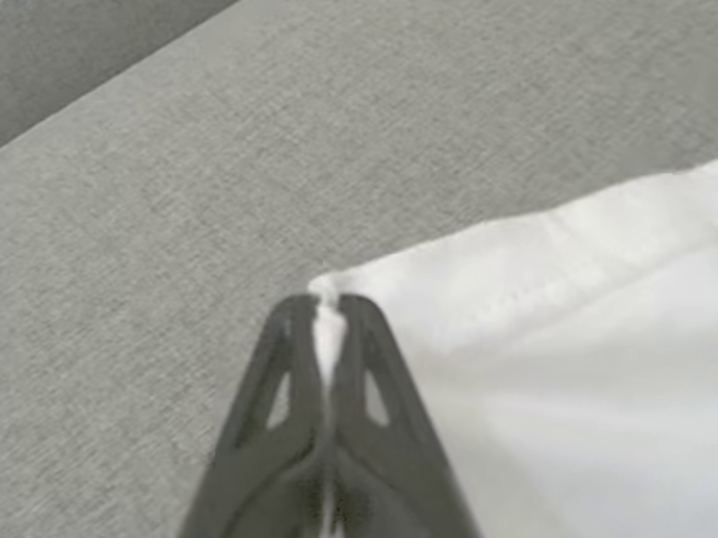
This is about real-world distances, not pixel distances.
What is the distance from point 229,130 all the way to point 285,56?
34 millimetres

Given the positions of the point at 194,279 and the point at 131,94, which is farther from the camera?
the point at 131,94

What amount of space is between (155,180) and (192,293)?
43 millimetres

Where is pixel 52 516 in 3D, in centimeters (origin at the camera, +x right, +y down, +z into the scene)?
(-6.4, 5.2, 16.9)

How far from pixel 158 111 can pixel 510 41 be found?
4.14 inches

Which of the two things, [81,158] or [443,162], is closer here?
[443,162]

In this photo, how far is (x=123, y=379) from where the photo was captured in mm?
185

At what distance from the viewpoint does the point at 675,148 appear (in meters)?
0.20

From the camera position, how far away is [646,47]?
22.5 centimetres

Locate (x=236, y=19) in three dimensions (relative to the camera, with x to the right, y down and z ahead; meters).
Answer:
(-0.042, -0.085, 0.277)

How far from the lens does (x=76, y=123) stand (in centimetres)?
25.5

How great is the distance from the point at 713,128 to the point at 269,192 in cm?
11.2

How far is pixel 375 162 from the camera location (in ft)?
0.70

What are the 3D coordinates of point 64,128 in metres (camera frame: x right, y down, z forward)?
(-0.093, -0.044, 0.254)

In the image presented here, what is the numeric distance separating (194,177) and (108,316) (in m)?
0.05

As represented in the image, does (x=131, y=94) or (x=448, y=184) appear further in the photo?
(x=131, y=94)

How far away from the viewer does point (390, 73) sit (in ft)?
0.76

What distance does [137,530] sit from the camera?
0.17 m

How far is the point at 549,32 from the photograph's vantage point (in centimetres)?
23.3

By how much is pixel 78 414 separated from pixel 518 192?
116 millimetres

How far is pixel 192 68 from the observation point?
10.26 inches
